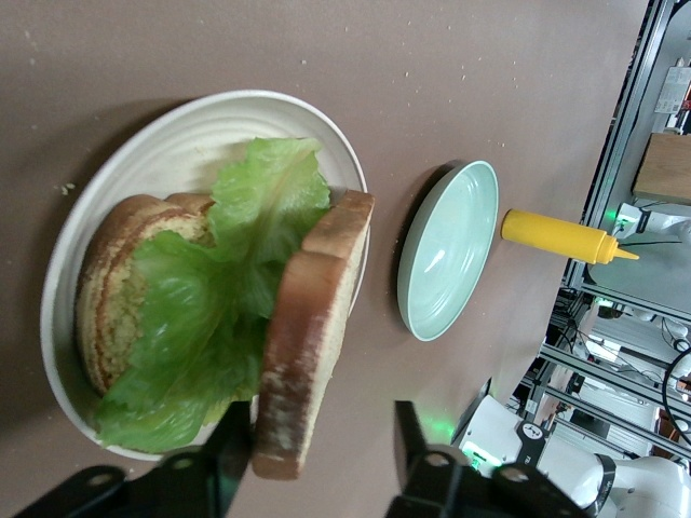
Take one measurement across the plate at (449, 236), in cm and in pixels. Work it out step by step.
Actual size ≈ 19.3 cm
Edge pixels: (416, 337), (474, 162)
Size in the image = √((474 − 416)² + (337 − 162)²) = 184 px
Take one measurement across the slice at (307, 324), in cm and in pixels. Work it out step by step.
Actual size ≈ 11.0 cm
Edge pixels: (272, 478), (335, 207)
Size in the image = √((335 − 272)² + (478 − 207)²) = 278 px
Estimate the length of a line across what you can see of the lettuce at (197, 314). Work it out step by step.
Actual size ≈ 16.3 cm
Edge pixels: (144, 451), (266, 139)
Size in the image = √((266 − 144)² + (451 − 139)²) = 335 px
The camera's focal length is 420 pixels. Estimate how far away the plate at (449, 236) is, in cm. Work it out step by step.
Depth = focal length × actual size / size in the image = 420 × 19.3 / 184 = 44.1 cm
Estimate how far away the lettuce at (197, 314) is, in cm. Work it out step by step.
Depth = focal length × actual size / size in the image = 420 × 16.3 / 335 = 20.4 cm
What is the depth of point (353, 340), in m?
0.39
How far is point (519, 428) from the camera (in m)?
0.84
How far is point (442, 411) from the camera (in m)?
0.71
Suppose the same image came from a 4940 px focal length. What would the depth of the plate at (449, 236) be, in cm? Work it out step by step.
Depth = focal length × actual size / size in the image = 4940 × 19.3 / 184 = 518.2 cm
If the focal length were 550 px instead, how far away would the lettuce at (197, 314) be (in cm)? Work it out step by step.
Depth = focal length × actual size / size in the image = 550 × 16.3 / 335 = 26.8 cm
